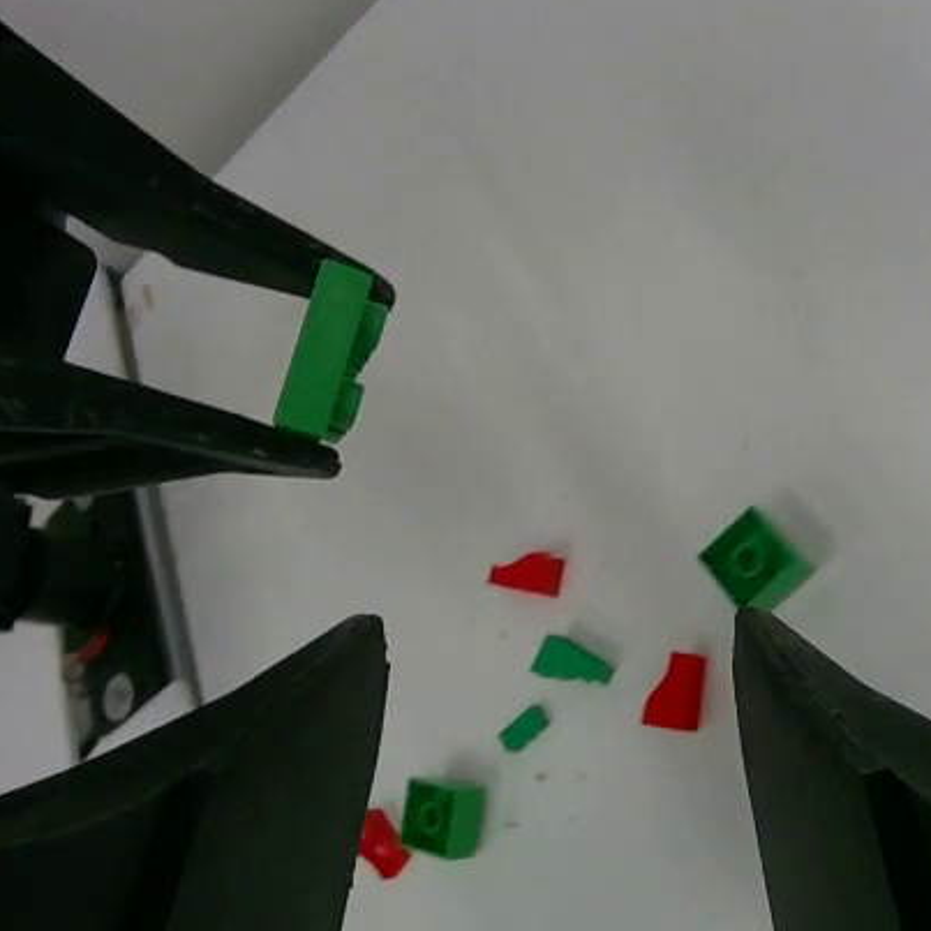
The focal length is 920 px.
Sweeping a vertical line from the image's left edge toward its right, would it reach the green plastic brick seen at (444,812) before the red plastic brick seen at (675,703)?
yes
Which way should the wrist shift in the image, right or left, to go from hovering above the red plastic brick seen at (675,703) to hovering above the green plastic brick seen at (444,812)?
left
